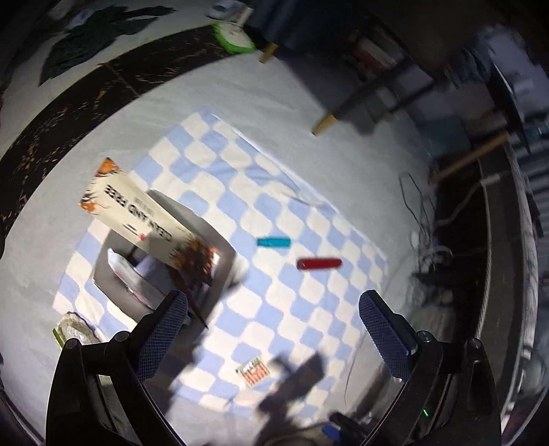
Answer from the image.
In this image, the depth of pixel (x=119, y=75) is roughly 20 in.
